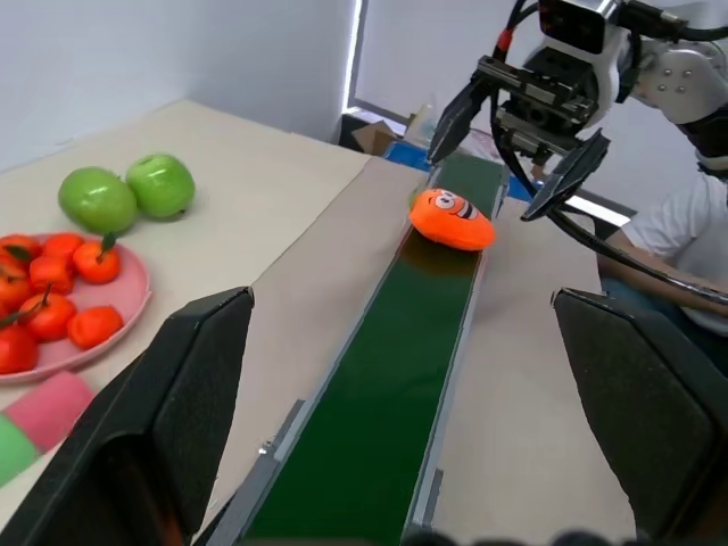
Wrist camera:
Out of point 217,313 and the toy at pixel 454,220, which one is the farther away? toy at pixel 454,220
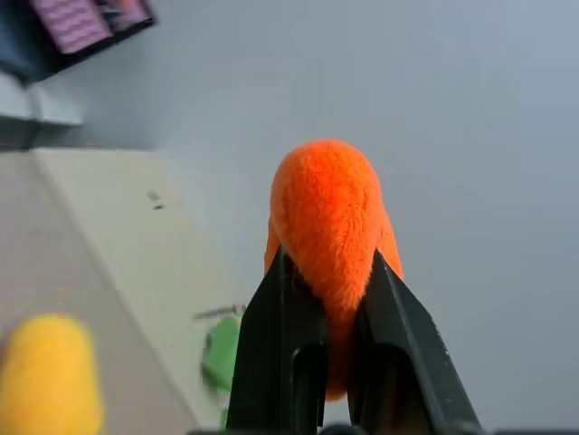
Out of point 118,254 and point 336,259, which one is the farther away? point 118,254
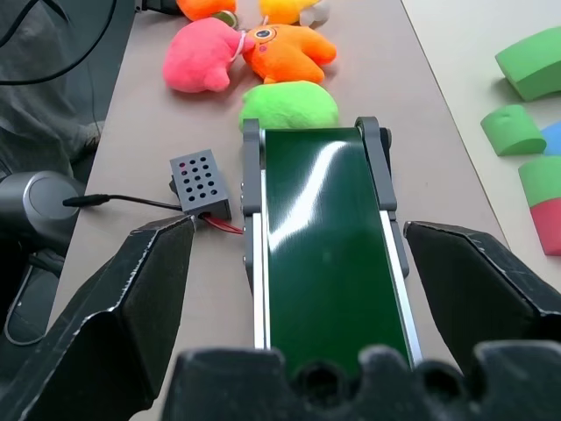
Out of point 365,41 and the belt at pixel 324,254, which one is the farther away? point 365,41
